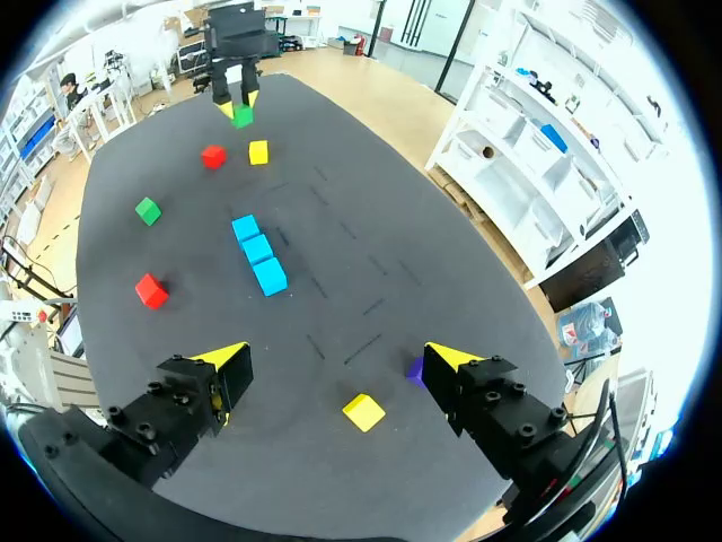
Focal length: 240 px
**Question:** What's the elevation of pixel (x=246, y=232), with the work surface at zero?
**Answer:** 2.7 cm

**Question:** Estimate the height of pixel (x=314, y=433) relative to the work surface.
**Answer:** 0.0 cm

